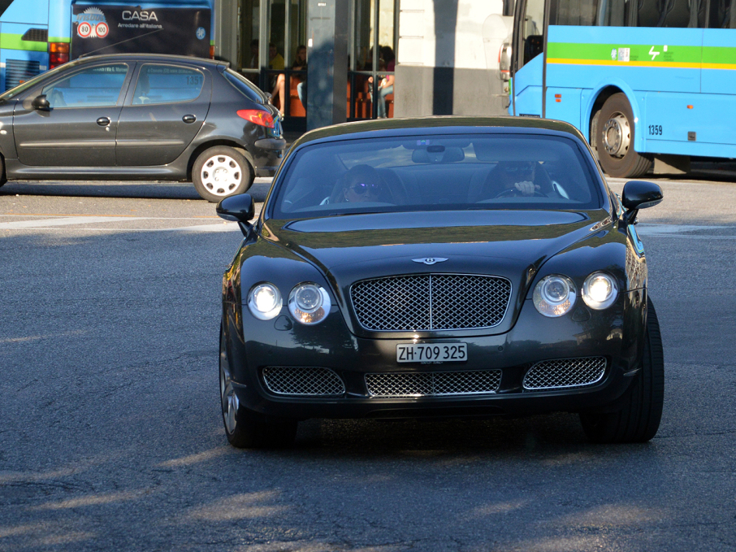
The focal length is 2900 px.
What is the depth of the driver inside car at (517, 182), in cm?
1384.4
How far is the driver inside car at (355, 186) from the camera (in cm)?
1381.2
